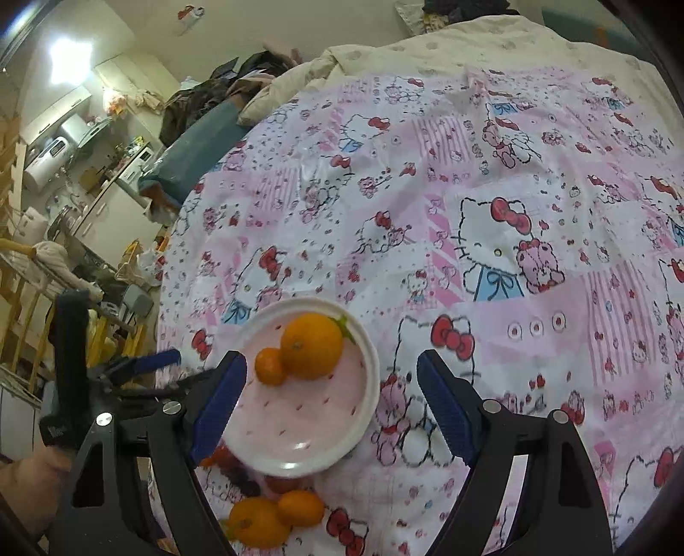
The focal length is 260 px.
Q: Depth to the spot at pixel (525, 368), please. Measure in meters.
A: From the lens, the spot at pixel (525, 368) is about 0.168 m away.
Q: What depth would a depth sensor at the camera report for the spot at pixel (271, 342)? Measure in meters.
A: The depth of the spot at pixel (271, 342) is 0.312 m.
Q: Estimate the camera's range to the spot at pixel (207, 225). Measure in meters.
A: In camera coordinates, the spot at pixel (207, 225) has a depth of 0.472 m.
